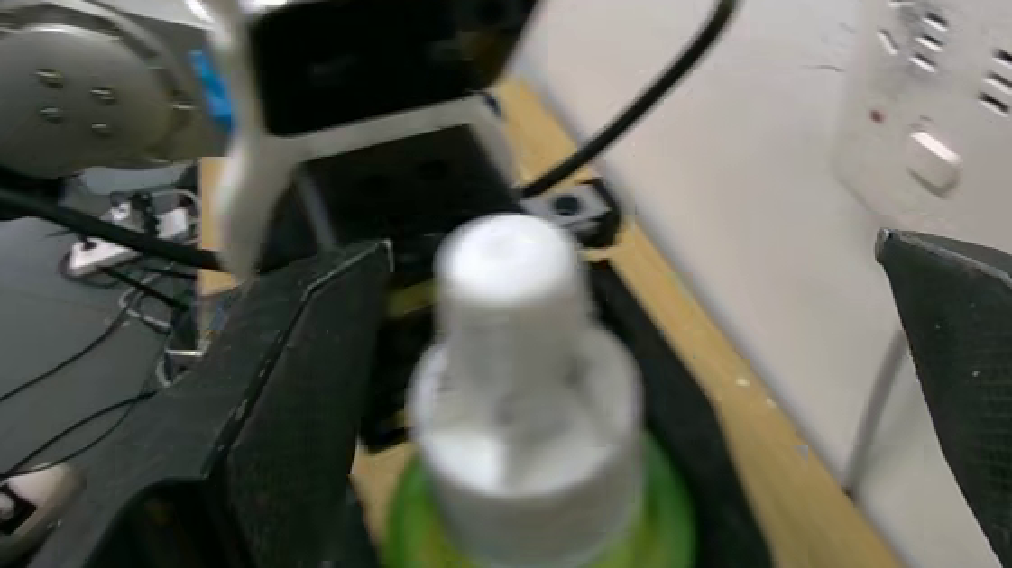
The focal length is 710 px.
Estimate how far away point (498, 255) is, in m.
0.080
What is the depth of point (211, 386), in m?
0.064
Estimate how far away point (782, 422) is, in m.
0.372
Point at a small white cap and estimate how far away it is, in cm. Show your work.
Location: (524, 393)
Opposite edges: (413, 435), (631, 358)
Apparent span = √((631 − 413)² + (435 − 358)²) = 231 px
Real span ≈ 3.0 cm
Distance = focal length × real span ÷ apparent span = 710 × 3.0 ÷ 231 = 9.2 cm
